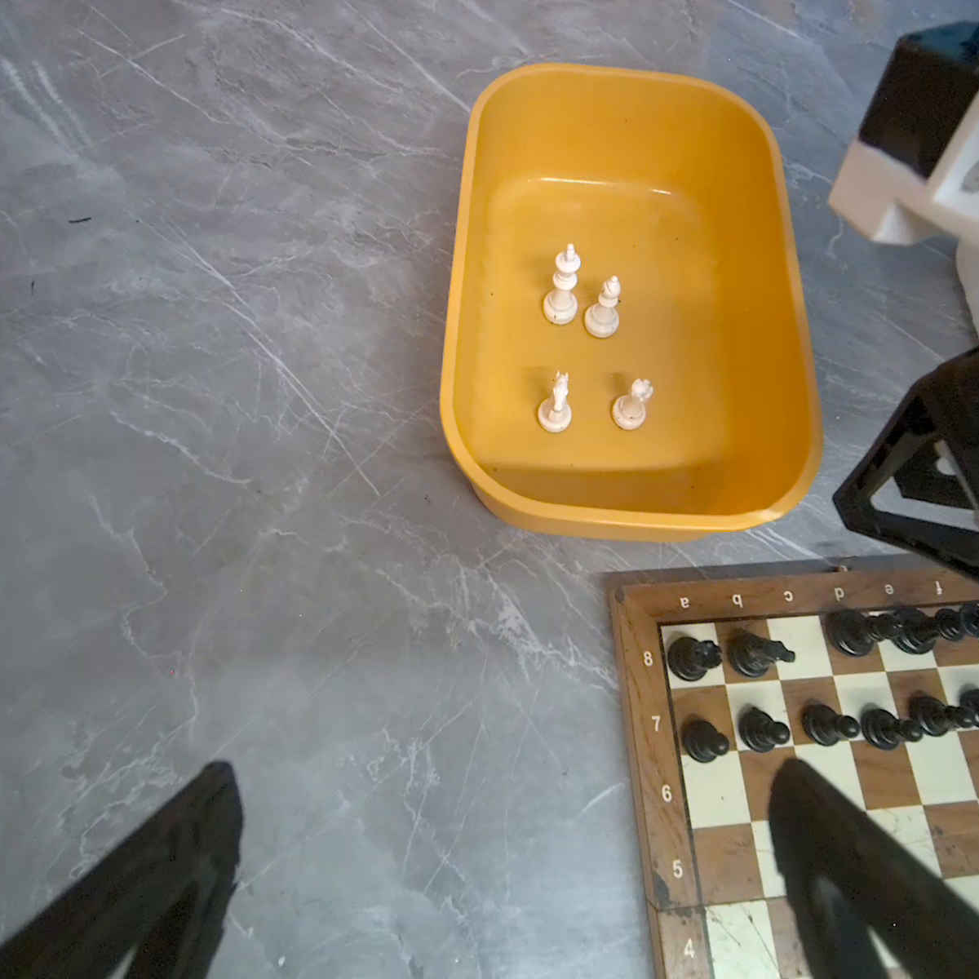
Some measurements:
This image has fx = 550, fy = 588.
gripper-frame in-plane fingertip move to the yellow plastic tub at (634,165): Right by 8.3 centimeters, then up by 9.7 centimeters.
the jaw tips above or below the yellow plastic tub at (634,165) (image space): Below.
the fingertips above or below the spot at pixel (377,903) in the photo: Above.
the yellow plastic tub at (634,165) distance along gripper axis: 32.6 centimeters.
